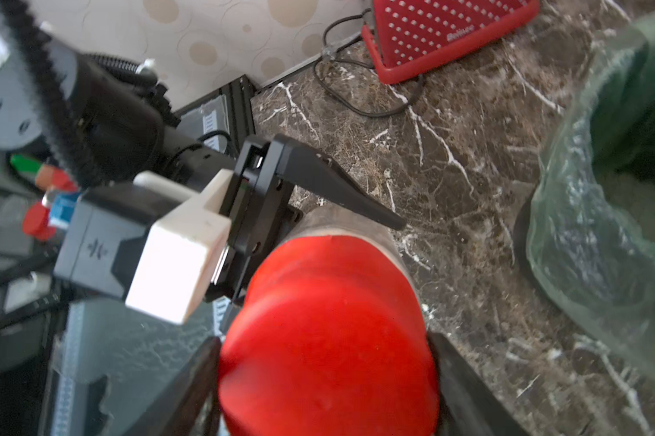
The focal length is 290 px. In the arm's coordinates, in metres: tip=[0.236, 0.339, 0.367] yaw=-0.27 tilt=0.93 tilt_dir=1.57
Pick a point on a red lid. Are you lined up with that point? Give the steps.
Red lid: pixel (327, 366)
Where the gripper would land if lowered straight down: (325, 351)
Error right in the image ≈ 0.008 m
Error up in the image ≈ -0.002 m
Image right, in the arm's axes = (cos(yaw), sin(yaw)) = (cos(-0.27), sin(-0.27)) = (0.964, -0.267)
Image up, in the arm's axes = (-sin(yaw), cos(yaw)) = (0.267, 0.964)
Move = error right * image right + error up * image up = 0.008 * (0.964, -0.267) + (-0.002) * (0.267, 0.964) = (0.007, -0.004) m
Goal = tip + move = (0.236, 0.339) + (0.007, -0.004) = (0.243, 0.335) m
Length of the move = sqrt(0.007^2 + (-0.004)^2) = 0.008 m
Lined up (within 0.02 m)? 0.008 < 0.02, so yes
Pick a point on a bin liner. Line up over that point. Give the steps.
Bin liner: pixel (651, 120)
Where the gripper would land if lowered straight down: (325, 351)
Error right in the image ≈ 0.243 m
Error up in the image ≈ 0.168 m
Image right, in the arm's axes = (cos(yaw), sin(yaw)) = (cos(-0.27), sin(-0.27)) = (0.964, -0.267)
Image up, in the arm's axes = (-sin(yaw), cos(yaw)) = (0.267, 0.964)
Move = error right * image right + error up * image up = 0.243 * (0.964, -0.267) + 0.168 * (0.267, 0.964) = (0.279, 0.097) m
Goal = tip + move = (0.236, 0.339) + (0.279, 0.097) = (0.515, 0.436) m
Length of the move = sqrt(0.279^2 + 0.097^2) = 0.295 m
Already lined up (within 0.02 m)? 0.295 >= 0.02, so no
